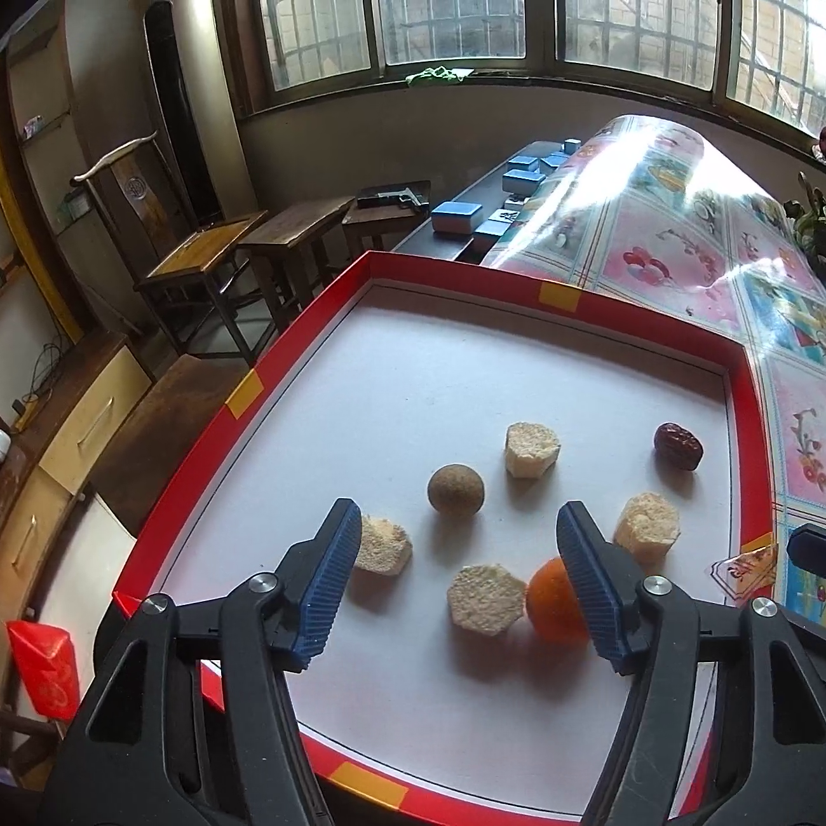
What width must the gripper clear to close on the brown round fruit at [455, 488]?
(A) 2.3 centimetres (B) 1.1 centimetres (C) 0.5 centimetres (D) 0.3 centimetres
A
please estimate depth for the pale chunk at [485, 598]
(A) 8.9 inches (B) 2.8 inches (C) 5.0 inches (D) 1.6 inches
C
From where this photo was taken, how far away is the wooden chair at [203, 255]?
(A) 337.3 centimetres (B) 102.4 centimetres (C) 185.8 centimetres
B
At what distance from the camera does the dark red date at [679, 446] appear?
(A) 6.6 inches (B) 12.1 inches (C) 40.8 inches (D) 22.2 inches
A
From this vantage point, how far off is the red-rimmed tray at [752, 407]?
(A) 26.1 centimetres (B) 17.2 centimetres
B
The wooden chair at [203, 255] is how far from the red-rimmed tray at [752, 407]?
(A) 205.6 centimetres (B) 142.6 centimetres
B
